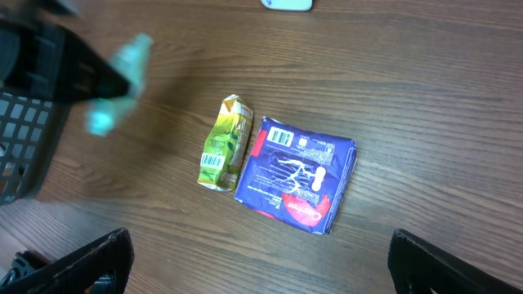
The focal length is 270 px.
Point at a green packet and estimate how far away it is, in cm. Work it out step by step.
Location: (225, 142)
Edges: (214, 188), (237, 96)
Apparent span = sqrt((237 - 214)^2 + (188 - 96)^2) = 95 px
Physical span: about 13.6 cm
Distance = focal length * physical span / apparent span = 270 * 13.6 / 95 = 38.7 cm
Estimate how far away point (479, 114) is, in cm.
32.5
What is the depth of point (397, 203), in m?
0.34
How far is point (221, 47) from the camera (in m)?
0.48
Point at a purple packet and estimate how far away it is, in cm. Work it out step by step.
Location: (302, 160)
Edges: (250, 156), (343, 190)
Apparent span = sqrt((343 - 250)^2 + (190 - 156)^2) = 99 px
Physical span: about 12.3 cm
Distance = focal length * physical span / apparent span = 270 * 12.3 / 99 = 33.5 cm
